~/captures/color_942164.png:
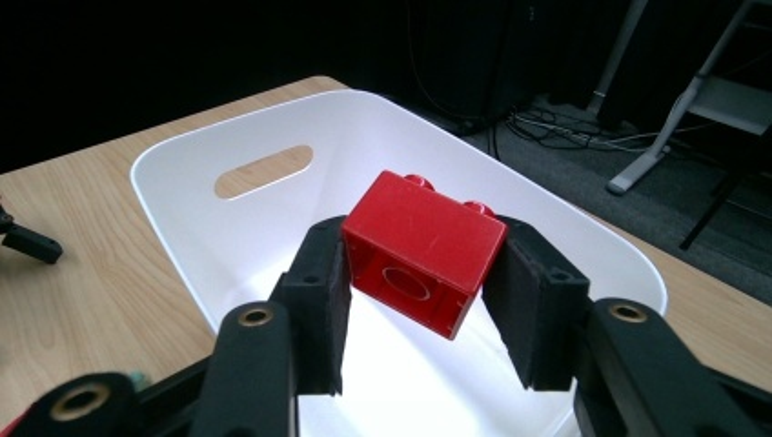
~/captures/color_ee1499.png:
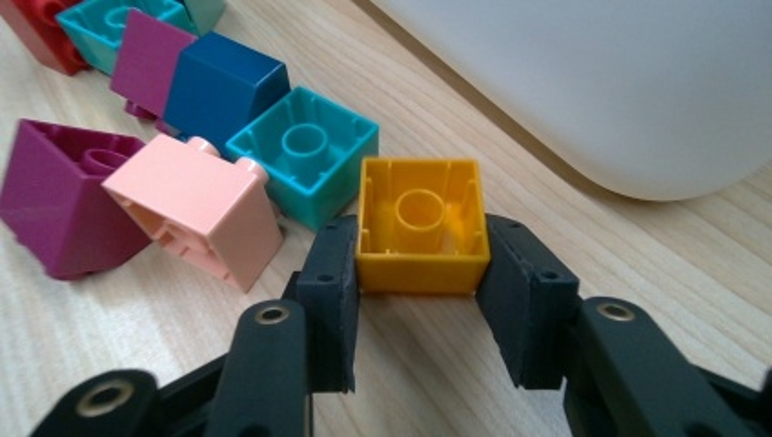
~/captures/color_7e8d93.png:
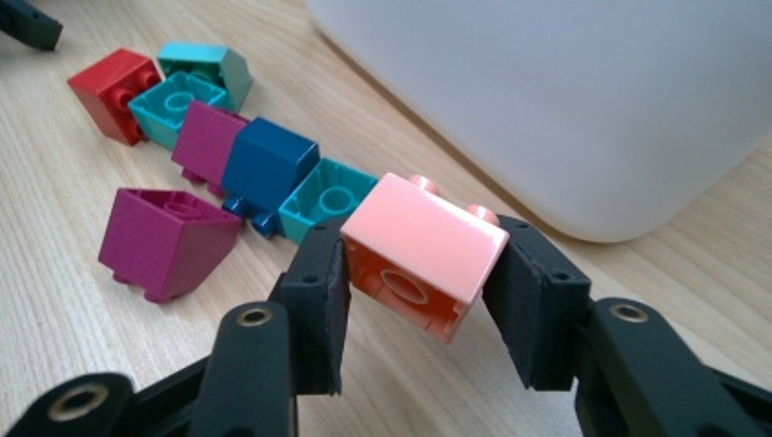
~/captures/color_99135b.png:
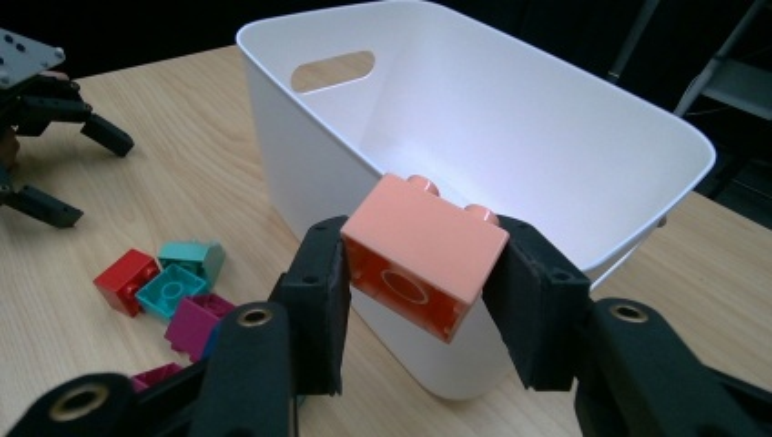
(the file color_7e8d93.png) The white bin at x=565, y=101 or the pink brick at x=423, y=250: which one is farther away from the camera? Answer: white bin
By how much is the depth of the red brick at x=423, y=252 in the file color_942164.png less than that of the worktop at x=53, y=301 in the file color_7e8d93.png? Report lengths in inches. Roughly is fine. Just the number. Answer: 2
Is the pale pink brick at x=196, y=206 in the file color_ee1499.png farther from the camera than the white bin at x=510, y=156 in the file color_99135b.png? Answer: No.
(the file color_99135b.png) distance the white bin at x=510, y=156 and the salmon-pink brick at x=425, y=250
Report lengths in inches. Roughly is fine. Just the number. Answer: 11
